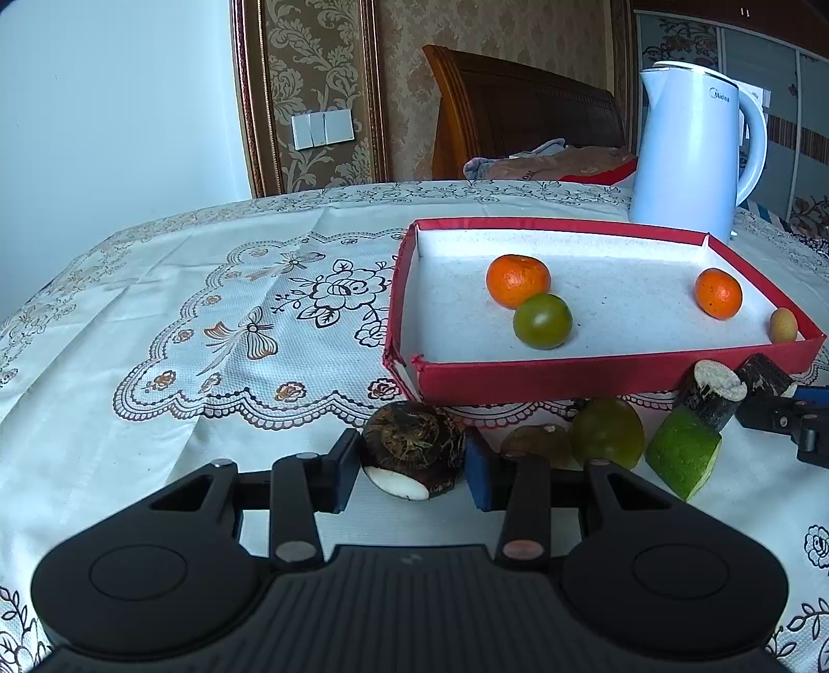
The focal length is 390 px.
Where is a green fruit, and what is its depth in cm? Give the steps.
Location: (542, 321)
Opposite edges: (523, 302), (563, 342)
Span in pixels = √((563 - 523)² + (342 - 302)²) = 57 px
Physical span ≈ 3.2 cm
Distance from the camera = focal length × physical span / span in pixels = 390 × 3.2 / 57 = 21.9 cm
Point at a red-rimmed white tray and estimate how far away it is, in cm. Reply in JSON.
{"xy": [623, 279], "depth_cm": 29.1}
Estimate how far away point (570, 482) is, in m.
0.091
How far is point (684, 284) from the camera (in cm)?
28.1
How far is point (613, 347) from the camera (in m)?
0.221
